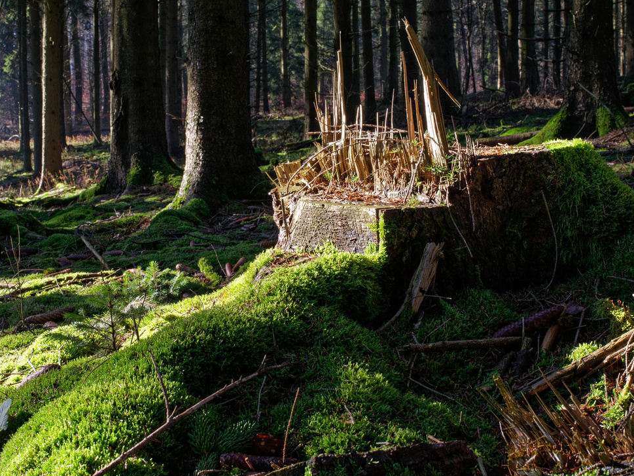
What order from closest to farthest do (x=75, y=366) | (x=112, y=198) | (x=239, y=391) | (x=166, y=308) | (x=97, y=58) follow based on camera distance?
(x=239, y=391) → (x=75, y=366) → (x=166, y=308) → (x=112, y=198) → (x=97, y=58)

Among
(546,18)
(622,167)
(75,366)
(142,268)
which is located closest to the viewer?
(75,366)

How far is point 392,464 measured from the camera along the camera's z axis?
1.98 m

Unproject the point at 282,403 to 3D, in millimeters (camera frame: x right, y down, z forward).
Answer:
(-138, 646, 2365)

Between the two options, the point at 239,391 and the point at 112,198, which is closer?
the point at 239,391

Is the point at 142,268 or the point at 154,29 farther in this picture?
the point at 154,29

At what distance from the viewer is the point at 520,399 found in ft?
8.12

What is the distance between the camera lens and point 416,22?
1649cm

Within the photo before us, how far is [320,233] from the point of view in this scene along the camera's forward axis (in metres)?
3.28

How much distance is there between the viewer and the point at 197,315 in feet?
8.79

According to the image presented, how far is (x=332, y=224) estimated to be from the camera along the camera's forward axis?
323cm

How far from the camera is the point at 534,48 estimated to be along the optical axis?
21420mm

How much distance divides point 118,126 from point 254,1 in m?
25.4

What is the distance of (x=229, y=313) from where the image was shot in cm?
266

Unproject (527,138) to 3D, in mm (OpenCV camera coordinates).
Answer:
(3076, -1472, 8813)

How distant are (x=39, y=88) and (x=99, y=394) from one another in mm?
18397

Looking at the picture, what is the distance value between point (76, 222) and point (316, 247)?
514 cm

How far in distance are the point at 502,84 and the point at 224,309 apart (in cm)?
2222

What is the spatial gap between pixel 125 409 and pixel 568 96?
778cm

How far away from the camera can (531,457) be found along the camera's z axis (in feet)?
6.53

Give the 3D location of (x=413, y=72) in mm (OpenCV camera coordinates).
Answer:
(1737, -3024, 10744)

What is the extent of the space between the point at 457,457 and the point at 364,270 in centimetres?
108

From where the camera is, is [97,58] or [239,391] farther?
[97,58]
